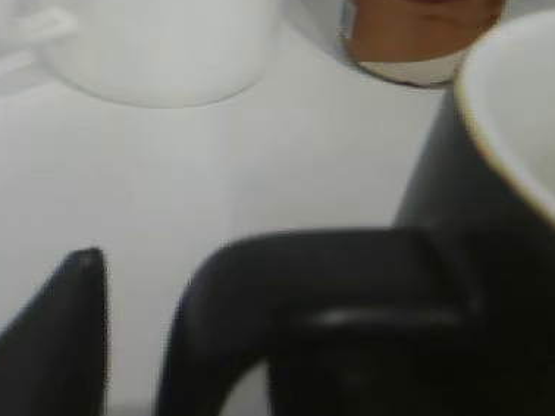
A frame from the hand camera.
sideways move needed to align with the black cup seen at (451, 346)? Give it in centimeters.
right 2.8
